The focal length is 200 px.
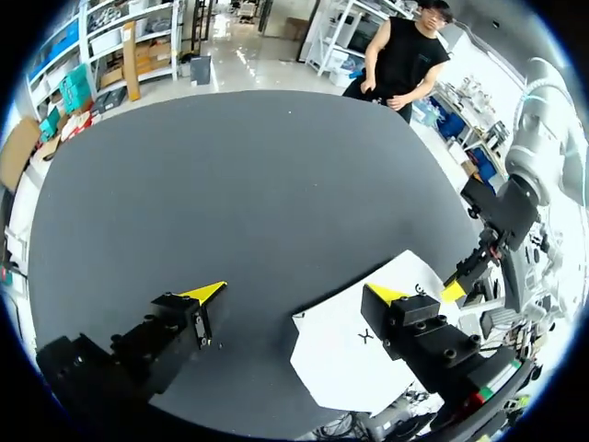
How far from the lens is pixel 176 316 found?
0.060 metres

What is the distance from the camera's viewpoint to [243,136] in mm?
325

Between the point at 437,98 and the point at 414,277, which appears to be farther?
the point at 437,98

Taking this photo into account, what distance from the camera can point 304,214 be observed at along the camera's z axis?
0.285m

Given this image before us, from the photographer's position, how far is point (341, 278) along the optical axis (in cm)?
25.5

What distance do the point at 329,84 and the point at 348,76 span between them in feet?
1.056

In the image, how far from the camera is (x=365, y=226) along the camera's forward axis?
30.8 cm

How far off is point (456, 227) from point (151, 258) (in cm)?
66.0

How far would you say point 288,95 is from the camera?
1.440 ft

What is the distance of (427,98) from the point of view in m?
2.866

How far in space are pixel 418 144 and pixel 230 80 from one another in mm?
2146

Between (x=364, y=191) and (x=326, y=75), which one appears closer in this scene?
(x=364, y=191)

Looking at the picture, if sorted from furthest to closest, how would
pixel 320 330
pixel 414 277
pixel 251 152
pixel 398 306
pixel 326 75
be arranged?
pixel 326 75
pixel 251 152
pixel 414 277
pixel 320 330
pixel 398 306

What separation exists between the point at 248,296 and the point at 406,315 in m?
0.189

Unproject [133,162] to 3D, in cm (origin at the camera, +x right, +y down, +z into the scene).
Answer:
(-28.1, -9.3, 24.0)

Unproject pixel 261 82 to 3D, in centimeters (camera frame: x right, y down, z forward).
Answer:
(-40.3, -157.5, 187.2)

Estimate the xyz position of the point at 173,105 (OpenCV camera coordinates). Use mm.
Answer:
(-278, -252, 323)

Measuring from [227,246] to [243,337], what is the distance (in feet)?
0.377

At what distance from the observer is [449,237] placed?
374 mm

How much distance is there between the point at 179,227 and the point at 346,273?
0.781 ft

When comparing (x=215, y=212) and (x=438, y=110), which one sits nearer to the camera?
(x=215, y=212)

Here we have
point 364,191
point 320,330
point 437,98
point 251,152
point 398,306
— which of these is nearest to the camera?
point 398,306

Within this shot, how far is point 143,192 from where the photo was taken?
22.6 cm
